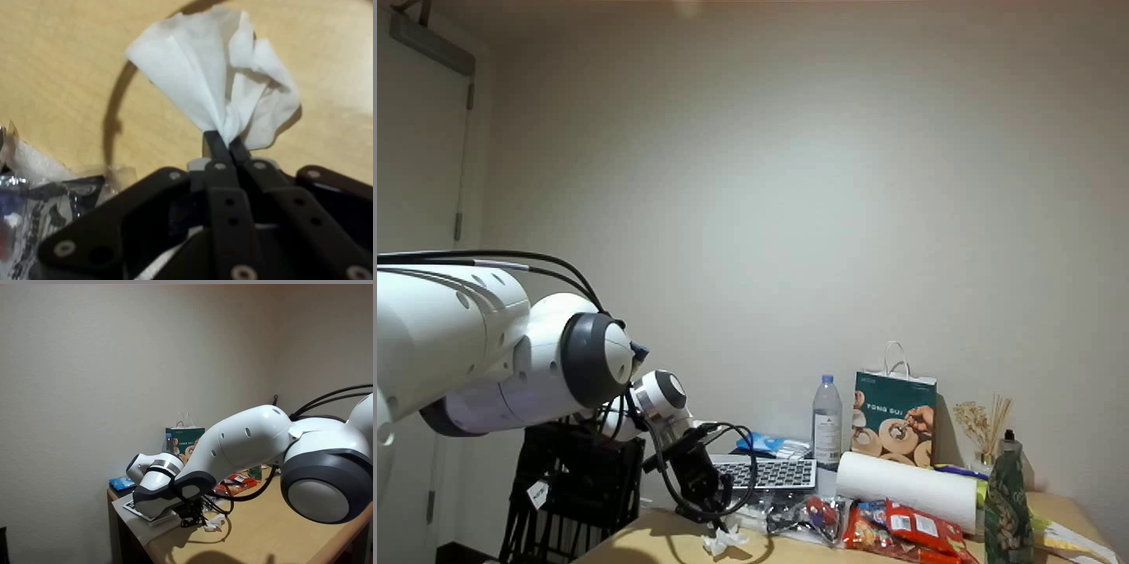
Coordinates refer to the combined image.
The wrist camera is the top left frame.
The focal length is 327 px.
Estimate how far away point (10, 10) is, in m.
0.31
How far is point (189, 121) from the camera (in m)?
0.19
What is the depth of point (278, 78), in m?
0.16
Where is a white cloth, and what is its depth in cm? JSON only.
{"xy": [208, 64], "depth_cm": 15.4}
